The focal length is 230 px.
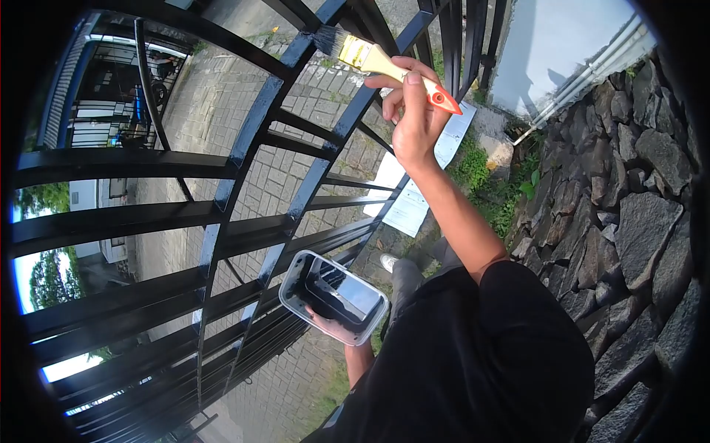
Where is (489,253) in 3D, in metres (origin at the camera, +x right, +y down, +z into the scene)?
(0.197, 0.042, 0.307)

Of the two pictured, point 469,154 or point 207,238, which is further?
point 469,154

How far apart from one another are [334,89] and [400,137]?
1.611 m

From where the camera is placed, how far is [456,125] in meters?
1.156

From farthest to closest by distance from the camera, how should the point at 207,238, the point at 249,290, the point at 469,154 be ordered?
the point at 469,154
the point at 249,290
the point at 207,238

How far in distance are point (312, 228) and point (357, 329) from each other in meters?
1.299

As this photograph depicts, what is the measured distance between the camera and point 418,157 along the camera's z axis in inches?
9.28

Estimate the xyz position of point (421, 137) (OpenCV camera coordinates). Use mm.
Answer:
(61, -90, 212)

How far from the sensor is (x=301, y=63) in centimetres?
21.3

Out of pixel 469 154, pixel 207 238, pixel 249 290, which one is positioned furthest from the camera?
pixel 469 154

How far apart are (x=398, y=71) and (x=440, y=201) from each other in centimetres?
16.8

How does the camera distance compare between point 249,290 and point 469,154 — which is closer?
point 249,290

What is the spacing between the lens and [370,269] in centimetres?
150.8

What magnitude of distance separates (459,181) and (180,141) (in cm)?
364.7

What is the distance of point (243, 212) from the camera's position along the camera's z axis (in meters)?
1.901

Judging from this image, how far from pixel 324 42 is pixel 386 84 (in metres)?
0.091

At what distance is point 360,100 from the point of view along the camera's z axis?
0.395 m

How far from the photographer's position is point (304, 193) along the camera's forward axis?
0.454m

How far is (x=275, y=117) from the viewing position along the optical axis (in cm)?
24.5

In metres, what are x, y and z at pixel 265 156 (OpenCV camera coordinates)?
(-0.815, -0.605, 1.761)

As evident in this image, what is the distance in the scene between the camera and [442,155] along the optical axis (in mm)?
1240

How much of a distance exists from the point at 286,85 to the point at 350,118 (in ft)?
0.650
